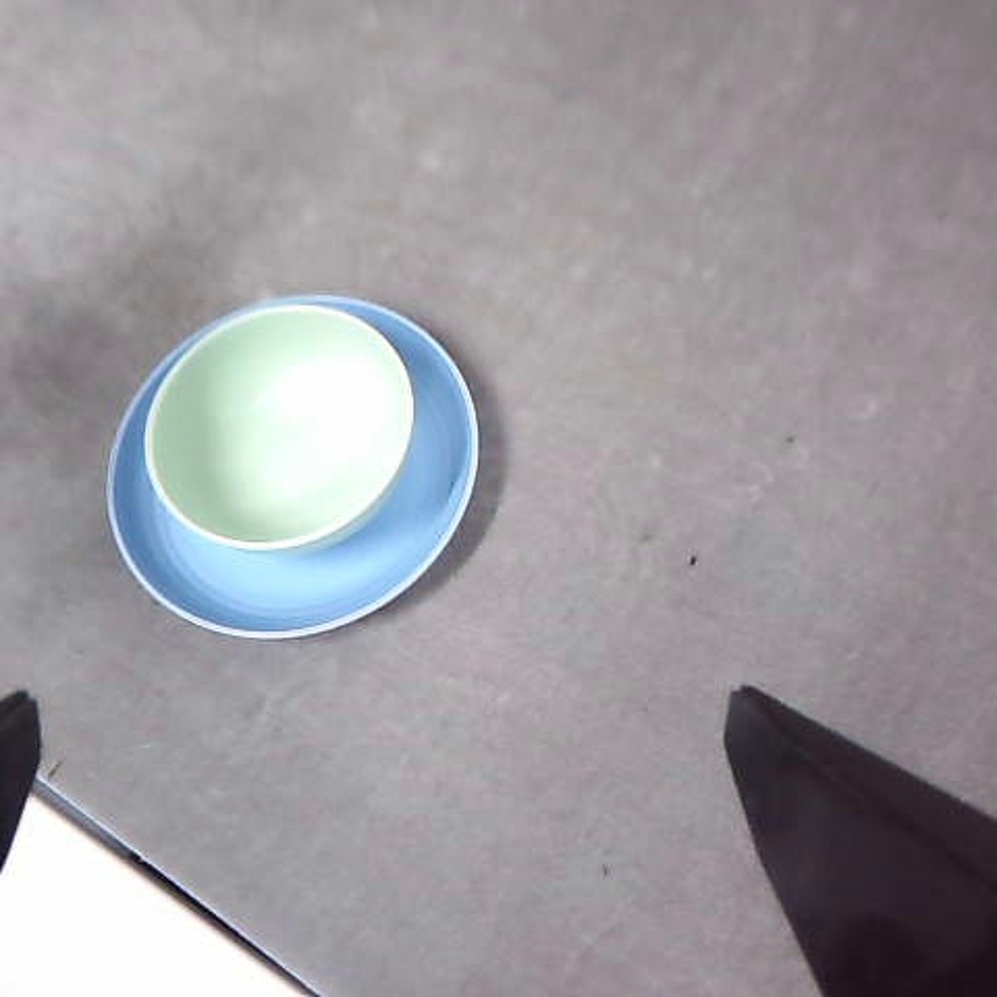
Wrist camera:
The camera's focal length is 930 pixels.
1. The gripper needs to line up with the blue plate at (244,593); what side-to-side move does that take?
71 millimeters left
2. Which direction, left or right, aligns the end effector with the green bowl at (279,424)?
left
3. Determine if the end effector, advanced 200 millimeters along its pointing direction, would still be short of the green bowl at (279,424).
yes
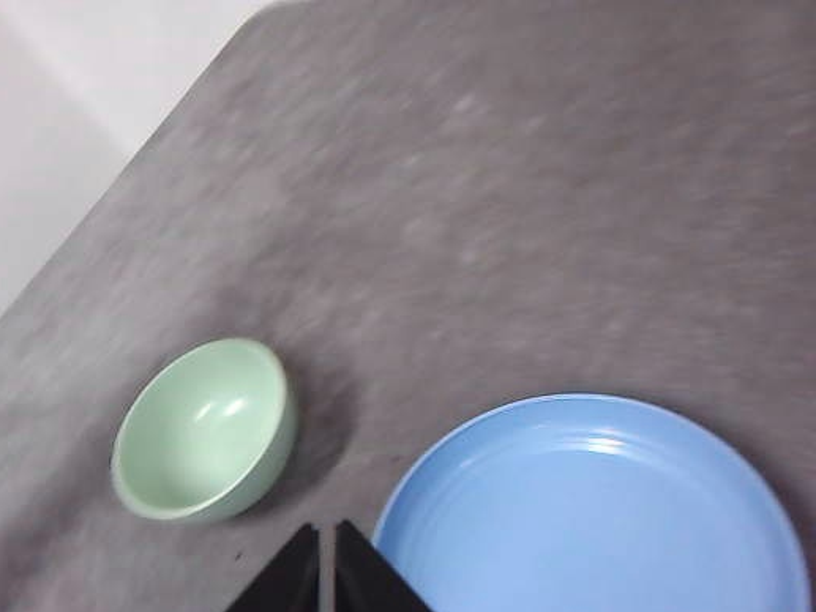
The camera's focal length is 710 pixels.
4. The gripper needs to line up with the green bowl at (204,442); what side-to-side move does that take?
89 millimeters left
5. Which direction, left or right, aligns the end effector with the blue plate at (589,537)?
right
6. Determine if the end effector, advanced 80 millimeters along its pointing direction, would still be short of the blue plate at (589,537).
yes
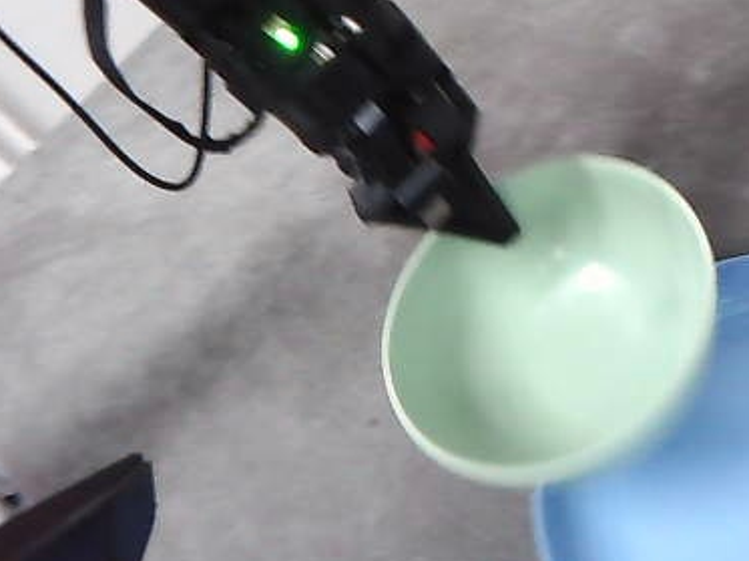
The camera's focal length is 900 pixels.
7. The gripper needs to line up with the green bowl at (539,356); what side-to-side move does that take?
23 millimeters right
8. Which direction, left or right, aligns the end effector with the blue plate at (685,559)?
right
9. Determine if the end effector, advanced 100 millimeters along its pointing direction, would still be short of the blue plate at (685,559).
yes
